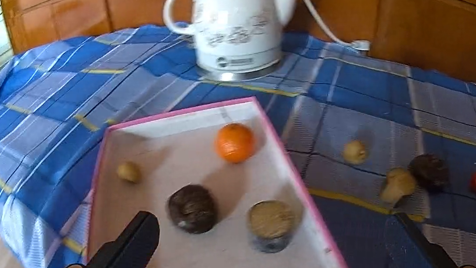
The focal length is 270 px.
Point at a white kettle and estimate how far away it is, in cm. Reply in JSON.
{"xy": [240, 18], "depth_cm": 36.9}
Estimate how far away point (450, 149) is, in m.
0.309
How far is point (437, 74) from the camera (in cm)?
46.8
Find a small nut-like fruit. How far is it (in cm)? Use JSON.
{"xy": [355, 153], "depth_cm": 27.2}
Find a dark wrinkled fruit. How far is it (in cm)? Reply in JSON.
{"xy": [191, 205], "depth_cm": 21.0}
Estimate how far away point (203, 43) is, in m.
0.402
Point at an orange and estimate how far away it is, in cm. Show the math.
Position in the image: (235, 139)
Edges: (215, 143), (254, 143)
Span in the image = 254 - 215 = 39 px
Real span ≈ 4.0 cm
Distance = focal length * real span / span in the image = 270 * 4.0 / 39 = 27.7 cm
